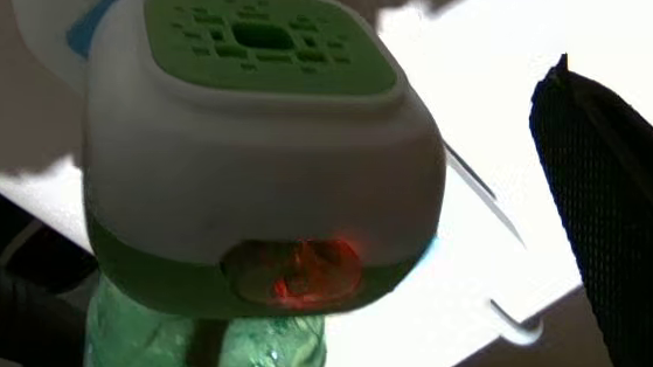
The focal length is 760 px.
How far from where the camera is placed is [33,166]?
8.29 inches

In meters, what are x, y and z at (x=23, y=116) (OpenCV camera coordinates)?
(-0.084, -0.018, 0.199)

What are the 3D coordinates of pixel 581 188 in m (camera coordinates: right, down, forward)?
(0.034, 0.000, 0.113)

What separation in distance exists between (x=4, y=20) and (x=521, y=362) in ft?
4.660

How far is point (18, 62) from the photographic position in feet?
0.623

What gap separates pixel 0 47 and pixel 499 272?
0.193 meters

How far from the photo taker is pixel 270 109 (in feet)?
0.299

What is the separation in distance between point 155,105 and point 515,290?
0.234m

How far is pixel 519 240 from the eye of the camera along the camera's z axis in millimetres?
284

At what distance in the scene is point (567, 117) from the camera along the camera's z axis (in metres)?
0.116

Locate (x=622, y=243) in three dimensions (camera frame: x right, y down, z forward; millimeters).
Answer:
(36, 7, 104)

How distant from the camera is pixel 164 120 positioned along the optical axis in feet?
0.285

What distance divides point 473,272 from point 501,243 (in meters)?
0.016

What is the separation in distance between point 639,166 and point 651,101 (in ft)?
0.550

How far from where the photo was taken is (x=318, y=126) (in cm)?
9.2

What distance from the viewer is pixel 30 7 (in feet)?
0.505

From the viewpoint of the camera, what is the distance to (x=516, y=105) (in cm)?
24.4
